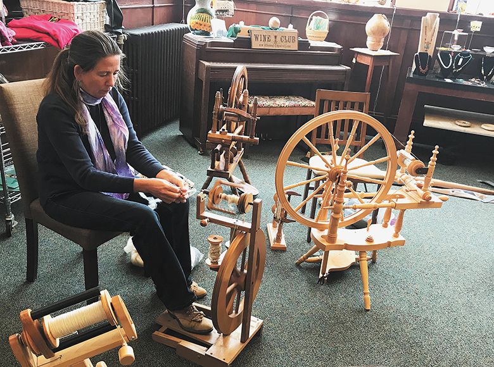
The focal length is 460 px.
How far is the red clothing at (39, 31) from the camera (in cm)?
226.2
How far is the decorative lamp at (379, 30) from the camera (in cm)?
396.3
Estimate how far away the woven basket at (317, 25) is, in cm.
409.8
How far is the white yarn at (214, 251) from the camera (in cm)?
161.0
